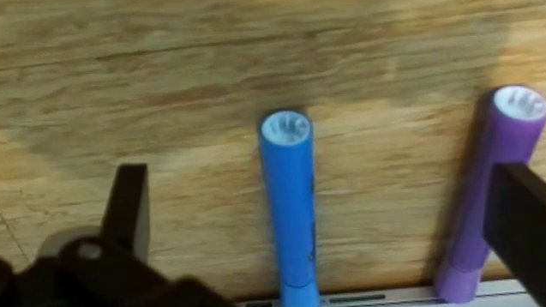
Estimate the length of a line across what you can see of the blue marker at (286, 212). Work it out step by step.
Real size: about 1.7 cm
Edges: (269, 213), (313, 212)
Size in pixels = sqrt((313 - 269)^2 + (213 - 212)^2) = 44 px
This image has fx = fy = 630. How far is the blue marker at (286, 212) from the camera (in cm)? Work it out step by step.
Distance from the camera = focal length * real size / size in pixels = 630 * 1.7 / 44 = 24.3 cm
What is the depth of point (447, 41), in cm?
19.8
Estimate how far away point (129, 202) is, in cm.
13.4
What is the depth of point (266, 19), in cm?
19.3
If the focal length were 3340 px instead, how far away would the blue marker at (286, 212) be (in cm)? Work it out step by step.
Distance from the camera = focal length * real size / size in pixels = 3340 * 1.7 / 44 = 129.0 cm
